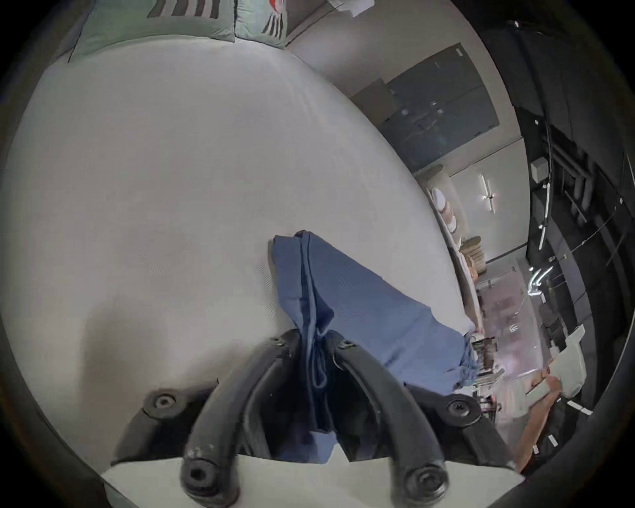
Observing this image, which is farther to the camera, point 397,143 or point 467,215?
point 467,215

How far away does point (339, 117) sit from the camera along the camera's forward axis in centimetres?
44.0

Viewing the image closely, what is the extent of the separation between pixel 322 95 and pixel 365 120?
0.45 meters

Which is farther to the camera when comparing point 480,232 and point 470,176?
point 480,232

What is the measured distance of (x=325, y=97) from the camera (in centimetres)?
46.0

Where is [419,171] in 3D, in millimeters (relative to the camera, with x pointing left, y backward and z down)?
(-1698, -2672, -1383)

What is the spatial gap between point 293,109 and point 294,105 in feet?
0.09

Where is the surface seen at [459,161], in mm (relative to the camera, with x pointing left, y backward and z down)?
(-2355, -2307, -1546)

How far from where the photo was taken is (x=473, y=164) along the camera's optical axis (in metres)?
2.25

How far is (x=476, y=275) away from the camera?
411.2cm

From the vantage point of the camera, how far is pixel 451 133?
1.99 metres

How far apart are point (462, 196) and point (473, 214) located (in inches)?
25.91

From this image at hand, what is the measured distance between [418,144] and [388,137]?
19.62 inches

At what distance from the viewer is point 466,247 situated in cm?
364.4

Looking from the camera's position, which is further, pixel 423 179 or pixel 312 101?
pixel 423 179

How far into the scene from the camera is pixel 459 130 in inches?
75.00

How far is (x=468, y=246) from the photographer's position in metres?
3.60

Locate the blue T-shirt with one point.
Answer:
[360, 302]
